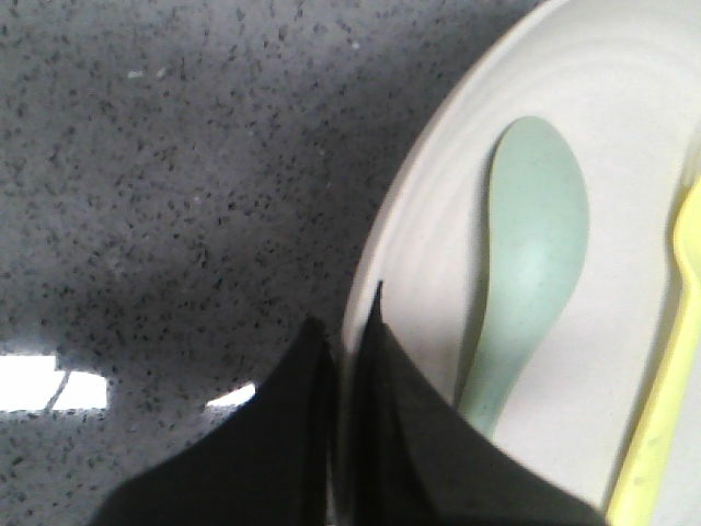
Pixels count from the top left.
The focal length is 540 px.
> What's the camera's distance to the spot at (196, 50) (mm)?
Looks like 185 mm.
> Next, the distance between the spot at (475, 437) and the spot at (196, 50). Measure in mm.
Roughly 159 mm.
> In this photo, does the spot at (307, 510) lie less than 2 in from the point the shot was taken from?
no
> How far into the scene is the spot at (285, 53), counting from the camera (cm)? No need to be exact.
About 19 cm.
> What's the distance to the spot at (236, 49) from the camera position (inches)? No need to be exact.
Depth: 7 in.
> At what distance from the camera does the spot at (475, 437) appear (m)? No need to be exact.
Maybe 0.08 m.
